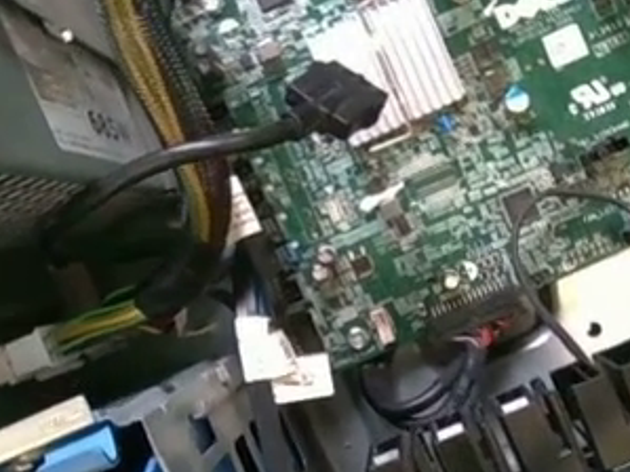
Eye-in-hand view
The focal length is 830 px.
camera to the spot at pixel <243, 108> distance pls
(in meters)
0.311 metres
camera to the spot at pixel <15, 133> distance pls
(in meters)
0.184 metres
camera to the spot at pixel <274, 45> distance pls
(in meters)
0.309 metres
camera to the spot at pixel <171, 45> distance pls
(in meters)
0.232 metres
